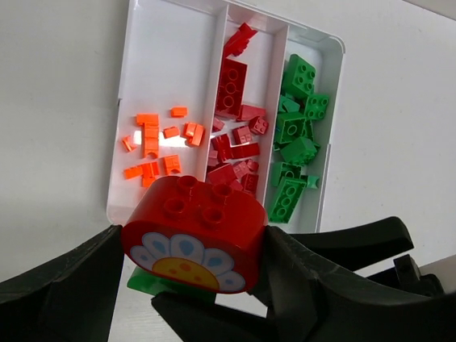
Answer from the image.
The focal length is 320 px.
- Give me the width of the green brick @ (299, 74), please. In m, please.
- 0.037 m
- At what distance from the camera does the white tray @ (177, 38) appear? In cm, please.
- 36.6 cm
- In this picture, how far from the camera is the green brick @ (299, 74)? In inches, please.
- 15.1 in
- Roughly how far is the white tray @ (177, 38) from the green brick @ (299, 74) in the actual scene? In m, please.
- 0.152 m
